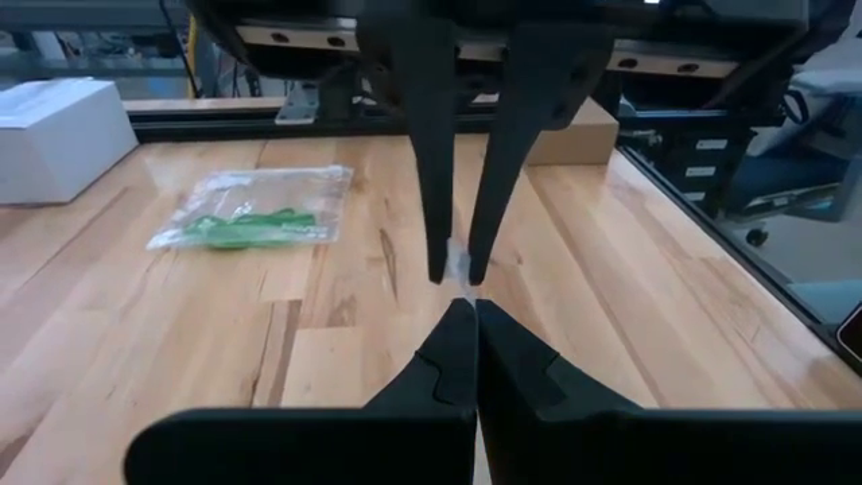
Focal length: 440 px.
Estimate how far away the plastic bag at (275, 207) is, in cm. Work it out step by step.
True size ≈ 16.4 cm
Endpoints: (175, 212), (342, 204)
Size in pixels = √((342 − 175)² + (212 − 204)²) = 167 px
Depth = focal length × true size ÷ size in pixels = 440 × 16.4 ÷ 167 = 43.2 cm
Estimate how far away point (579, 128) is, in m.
0.50
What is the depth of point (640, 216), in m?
0.43
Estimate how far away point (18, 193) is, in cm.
42.5
